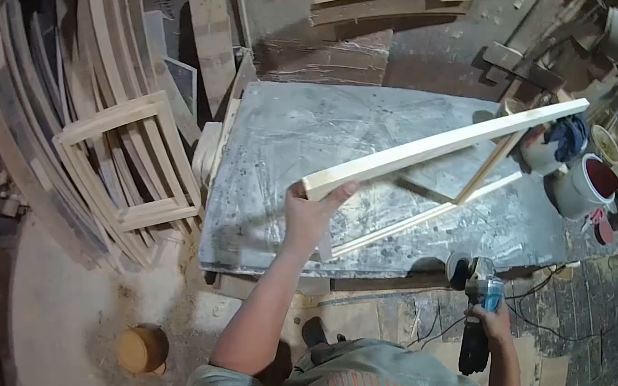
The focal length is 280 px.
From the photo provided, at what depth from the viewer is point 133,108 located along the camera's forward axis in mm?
640

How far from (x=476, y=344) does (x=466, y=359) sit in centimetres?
3.8

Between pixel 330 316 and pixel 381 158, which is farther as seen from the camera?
pixel 330 316

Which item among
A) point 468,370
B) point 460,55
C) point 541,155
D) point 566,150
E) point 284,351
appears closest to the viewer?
point 468,370

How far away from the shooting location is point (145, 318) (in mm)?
914

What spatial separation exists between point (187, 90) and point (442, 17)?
944 mm

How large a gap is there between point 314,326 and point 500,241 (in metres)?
0.925

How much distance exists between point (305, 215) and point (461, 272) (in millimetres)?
388

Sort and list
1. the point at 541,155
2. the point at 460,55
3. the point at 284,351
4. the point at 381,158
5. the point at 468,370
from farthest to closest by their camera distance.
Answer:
the point at 284,351 → the point at 460,55 → the point at 541,155 → the point at 468,370 → the point at 381,158

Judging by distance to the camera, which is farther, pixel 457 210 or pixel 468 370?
pixel 457 210

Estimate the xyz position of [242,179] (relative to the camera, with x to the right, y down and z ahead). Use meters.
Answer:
(-0.190, -0.040, 0.785)

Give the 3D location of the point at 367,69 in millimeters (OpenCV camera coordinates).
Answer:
(224, -508, 1060)

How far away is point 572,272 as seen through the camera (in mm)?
1130

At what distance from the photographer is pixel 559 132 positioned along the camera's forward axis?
0.571 meters

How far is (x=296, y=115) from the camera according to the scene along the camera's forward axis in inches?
34.27

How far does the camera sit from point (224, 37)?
0.887 metres

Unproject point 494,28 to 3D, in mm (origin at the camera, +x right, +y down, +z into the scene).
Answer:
(664, -645, 761)

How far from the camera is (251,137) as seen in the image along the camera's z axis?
845 mm

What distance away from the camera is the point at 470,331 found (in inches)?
17.11

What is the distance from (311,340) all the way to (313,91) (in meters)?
1.049

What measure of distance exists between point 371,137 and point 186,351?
40.71 inches

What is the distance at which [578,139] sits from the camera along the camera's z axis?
1.725ft

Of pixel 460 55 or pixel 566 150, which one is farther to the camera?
pixel 460 55
